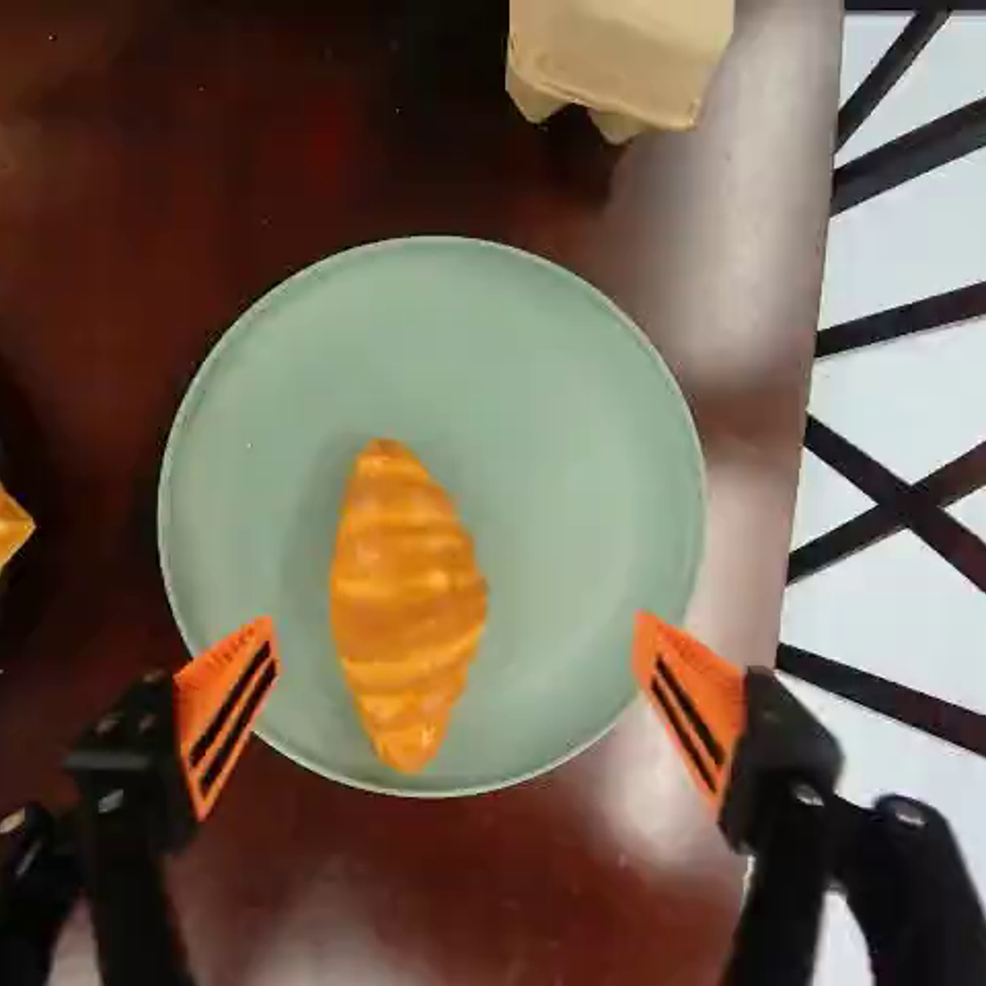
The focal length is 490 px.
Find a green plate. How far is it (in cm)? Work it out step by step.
Location: (580, 411)
Endpoints: (285, 755), (570, 272)
Size in the image = sqrt((570 - 285)^2 + (755 - 272)^2) = 561 px
True size: about 25.4 cm
Depth = focal length * true size / size in the image = 490 * 25.4 / 561 = 22.2 cm
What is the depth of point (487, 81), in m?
0.24
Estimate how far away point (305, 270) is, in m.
0.21
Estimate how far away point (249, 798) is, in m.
0.22
